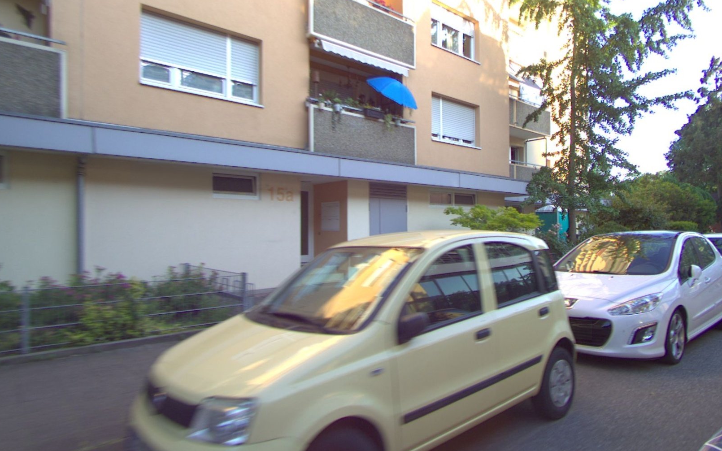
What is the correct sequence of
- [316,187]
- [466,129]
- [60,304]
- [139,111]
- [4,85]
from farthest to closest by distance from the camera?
[466,129], [316,187], [139,111], [4,85], [60,304]

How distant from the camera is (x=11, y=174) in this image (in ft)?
23.0

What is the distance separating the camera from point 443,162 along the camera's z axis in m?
13.6

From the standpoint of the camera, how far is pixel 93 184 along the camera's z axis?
25.3 ft

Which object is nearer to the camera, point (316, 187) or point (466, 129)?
point (316, 187)

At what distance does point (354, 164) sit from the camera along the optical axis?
34.3ft

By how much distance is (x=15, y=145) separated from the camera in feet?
21.2

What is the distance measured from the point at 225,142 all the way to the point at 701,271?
7.64 m

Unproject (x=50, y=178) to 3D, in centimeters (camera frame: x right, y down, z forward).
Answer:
(-511, -74, 733)

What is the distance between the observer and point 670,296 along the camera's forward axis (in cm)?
493

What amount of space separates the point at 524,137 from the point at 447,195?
33.1 ft

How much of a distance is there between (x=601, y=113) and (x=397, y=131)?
8.80 meters

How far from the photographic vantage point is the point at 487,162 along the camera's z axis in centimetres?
1503

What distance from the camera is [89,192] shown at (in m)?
7.67

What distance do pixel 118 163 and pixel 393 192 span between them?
22.5 feet

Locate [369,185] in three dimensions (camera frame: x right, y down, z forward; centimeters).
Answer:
(22, -103, 1175)

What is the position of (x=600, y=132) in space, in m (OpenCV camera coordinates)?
(8.88, -3.33, 16.46)

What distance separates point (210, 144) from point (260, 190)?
1.79 m

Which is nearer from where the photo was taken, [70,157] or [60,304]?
[60,304]

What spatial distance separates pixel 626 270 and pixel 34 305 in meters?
7.26

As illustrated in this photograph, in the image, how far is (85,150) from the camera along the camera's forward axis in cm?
694

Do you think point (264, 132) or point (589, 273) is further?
point (264, 132)

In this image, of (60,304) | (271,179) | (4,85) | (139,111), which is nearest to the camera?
(60,304)
